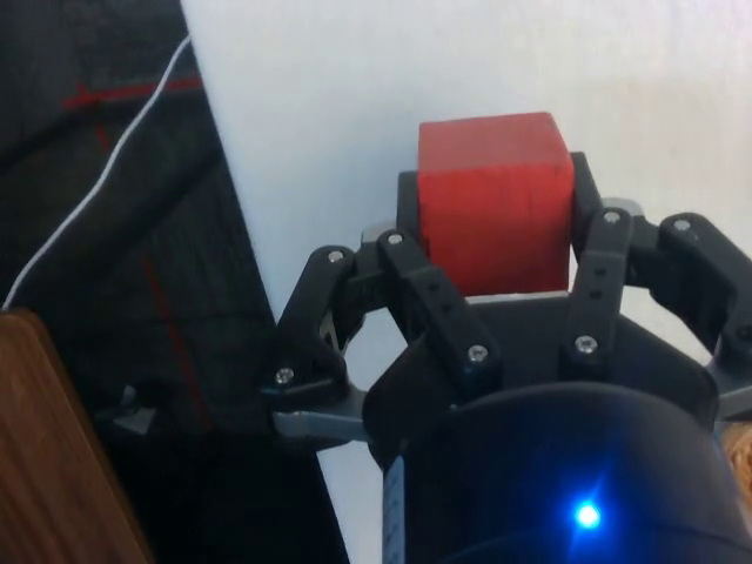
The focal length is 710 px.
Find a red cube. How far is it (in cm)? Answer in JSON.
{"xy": [497, 199], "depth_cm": 19.5}
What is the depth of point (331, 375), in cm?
15.9
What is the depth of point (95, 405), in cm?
161.7
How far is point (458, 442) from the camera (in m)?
0.119
